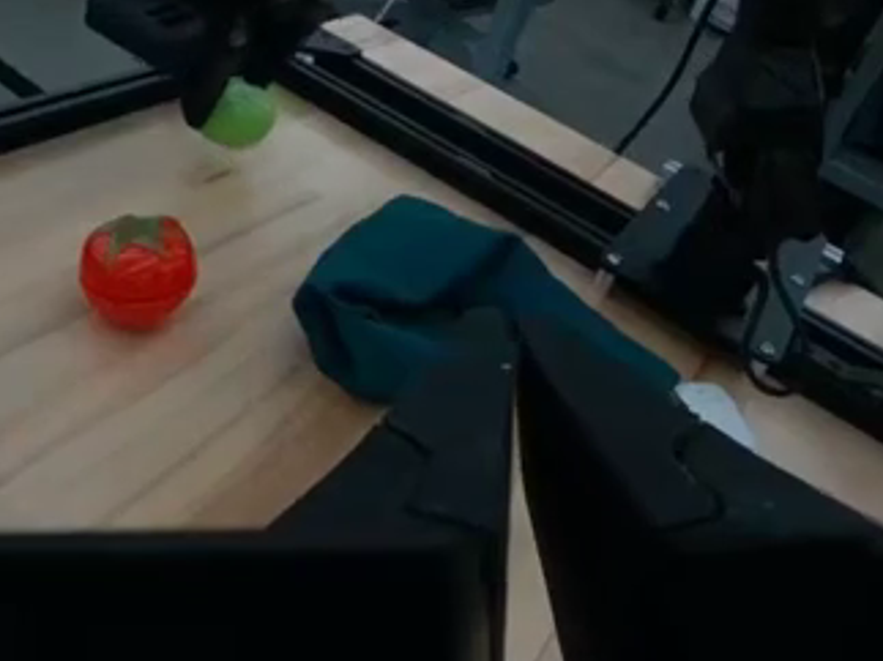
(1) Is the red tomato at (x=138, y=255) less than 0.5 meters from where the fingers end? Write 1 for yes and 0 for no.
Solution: 1
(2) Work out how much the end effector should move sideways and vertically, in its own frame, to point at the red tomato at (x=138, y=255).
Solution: left 0.147 meters and down 0.105 meters
